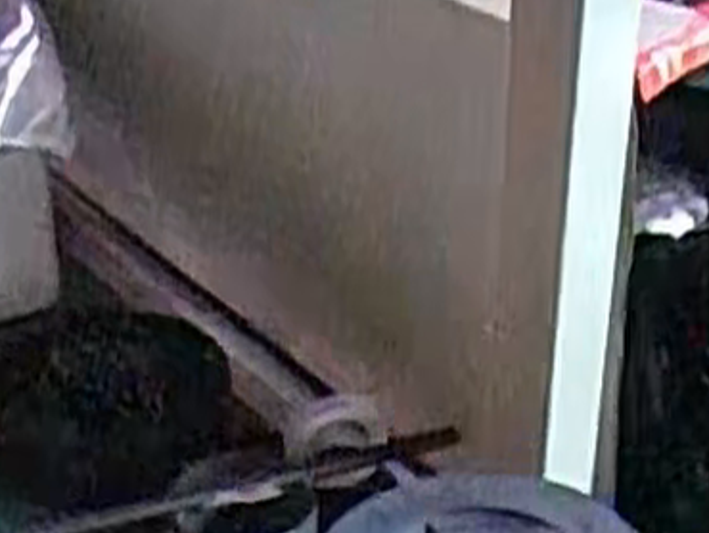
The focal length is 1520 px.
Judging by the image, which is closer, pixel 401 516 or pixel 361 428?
pixel 401 516

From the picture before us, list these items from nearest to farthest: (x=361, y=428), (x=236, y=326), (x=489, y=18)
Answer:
(x=489, y=18)
(x=361, y=428)
(x=236, y=326)

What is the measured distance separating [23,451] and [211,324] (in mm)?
189

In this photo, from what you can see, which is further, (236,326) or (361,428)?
(236,326)

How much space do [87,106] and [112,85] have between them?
0.212ft

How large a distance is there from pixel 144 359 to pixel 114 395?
3.9 centimetres

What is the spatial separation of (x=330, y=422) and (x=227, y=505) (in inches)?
5.29

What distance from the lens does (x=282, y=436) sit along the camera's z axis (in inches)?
35.80

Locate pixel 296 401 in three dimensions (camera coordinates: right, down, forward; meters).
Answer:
(-0.034, 0.079, 0.892)

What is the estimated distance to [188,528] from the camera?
0.738 metres

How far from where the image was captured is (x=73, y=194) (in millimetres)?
1093

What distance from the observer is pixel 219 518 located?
733 mm

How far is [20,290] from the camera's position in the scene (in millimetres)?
983

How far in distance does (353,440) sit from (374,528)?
27.5cm

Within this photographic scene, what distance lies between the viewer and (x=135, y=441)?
0.985m

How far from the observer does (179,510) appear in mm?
733

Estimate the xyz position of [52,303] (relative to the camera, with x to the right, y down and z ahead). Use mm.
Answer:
(-196, 24, 981)

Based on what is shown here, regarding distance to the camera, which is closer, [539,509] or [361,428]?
[539,509]

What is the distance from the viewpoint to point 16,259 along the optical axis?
0.963 m

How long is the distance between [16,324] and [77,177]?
0.154 metres

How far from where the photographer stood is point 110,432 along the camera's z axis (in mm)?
988

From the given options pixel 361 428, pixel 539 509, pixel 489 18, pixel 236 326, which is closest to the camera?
pixel 539 509

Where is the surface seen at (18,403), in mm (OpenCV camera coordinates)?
(-225, 91, 1005)
